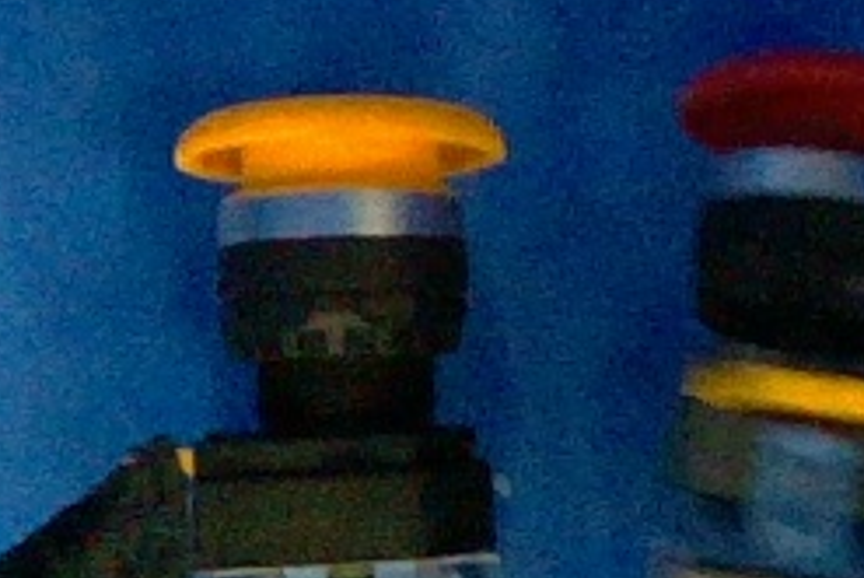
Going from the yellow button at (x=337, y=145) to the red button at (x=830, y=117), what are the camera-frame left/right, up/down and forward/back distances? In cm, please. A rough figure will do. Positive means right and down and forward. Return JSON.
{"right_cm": 6, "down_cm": 0, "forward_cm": 1}
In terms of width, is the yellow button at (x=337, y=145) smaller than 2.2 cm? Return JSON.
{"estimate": true}
